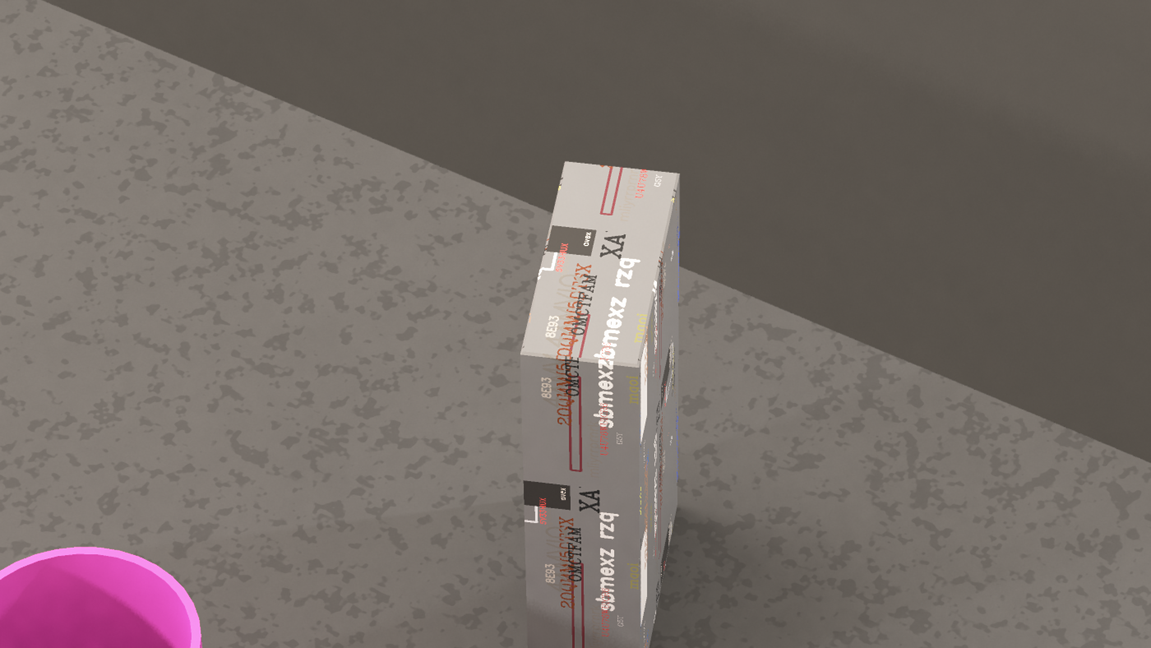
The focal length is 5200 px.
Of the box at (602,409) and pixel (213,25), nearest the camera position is the box at (602,409).
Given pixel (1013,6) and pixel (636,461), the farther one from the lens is pixel (1013,6).
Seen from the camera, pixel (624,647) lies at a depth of 5.8 ft.
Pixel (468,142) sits 7.8 ft from the camera.
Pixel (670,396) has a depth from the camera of 5.9 ft.
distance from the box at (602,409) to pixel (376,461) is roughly 0.7 ft
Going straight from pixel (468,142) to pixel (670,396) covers 2.0 ft.
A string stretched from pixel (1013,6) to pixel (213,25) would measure 1.5 ft.
